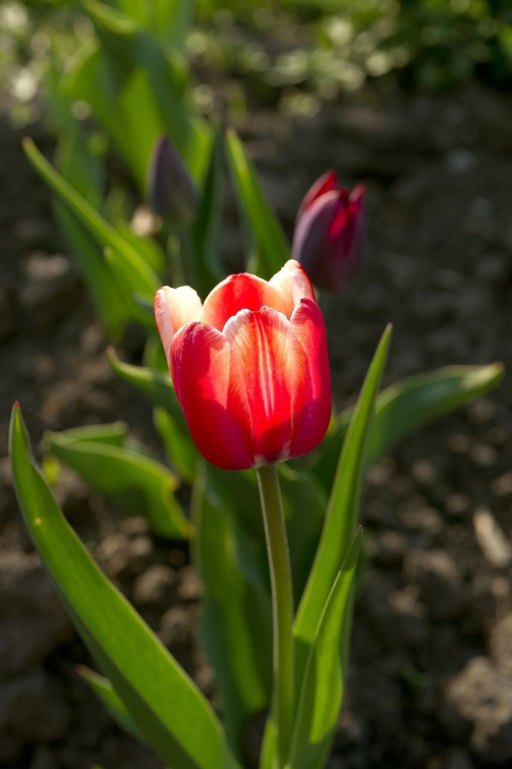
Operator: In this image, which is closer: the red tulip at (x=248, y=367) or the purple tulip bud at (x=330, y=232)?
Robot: red tulip
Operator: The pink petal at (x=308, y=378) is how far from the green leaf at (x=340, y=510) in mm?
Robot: 99
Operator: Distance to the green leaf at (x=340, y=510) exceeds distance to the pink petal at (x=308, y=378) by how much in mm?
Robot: 84
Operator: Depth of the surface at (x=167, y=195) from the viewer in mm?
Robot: 602
